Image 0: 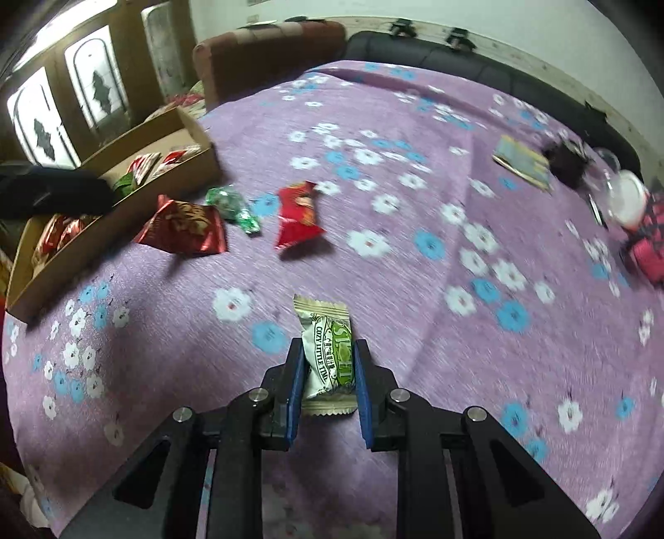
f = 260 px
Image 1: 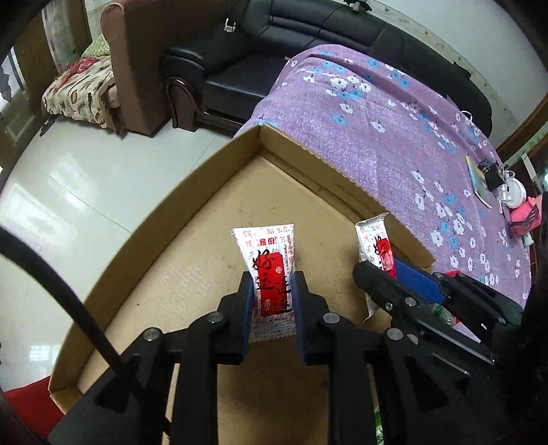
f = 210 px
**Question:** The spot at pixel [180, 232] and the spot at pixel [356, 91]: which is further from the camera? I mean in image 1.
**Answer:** The spot at pixel [356, 91].

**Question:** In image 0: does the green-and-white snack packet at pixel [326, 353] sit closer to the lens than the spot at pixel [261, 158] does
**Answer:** yes

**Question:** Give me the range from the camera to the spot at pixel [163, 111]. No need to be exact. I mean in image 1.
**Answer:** The camera is 1019 mm from the spot at pixel [163, 111].

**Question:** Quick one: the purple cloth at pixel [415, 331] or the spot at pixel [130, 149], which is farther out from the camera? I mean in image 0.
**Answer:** The farther one is the spot at pixel [130, 149].

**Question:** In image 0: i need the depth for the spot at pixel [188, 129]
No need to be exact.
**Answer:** I'd say 262 mm.

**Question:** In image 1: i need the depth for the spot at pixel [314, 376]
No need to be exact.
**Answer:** Around 130 mm.

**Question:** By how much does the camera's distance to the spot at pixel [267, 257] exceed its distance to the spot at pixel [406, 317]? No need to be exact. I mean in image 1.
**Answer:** My estimate is 37 mm.

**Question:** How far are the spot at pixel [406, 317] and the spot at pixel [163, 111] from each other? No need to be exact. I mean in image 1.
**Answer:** Around 1399 mm.

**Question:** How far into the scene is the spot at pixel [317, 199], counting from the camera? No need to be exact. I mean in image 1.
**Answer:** I'd say 186 mm.

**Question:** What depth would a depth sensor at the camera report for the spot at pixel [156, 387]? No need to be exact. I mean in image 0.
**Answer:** The spot at pixel [156, 387] sits about 114 mm away.

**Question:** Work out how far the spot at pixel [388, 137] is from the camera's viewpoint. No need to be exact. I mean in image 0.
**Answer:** I'd say 249 mm.

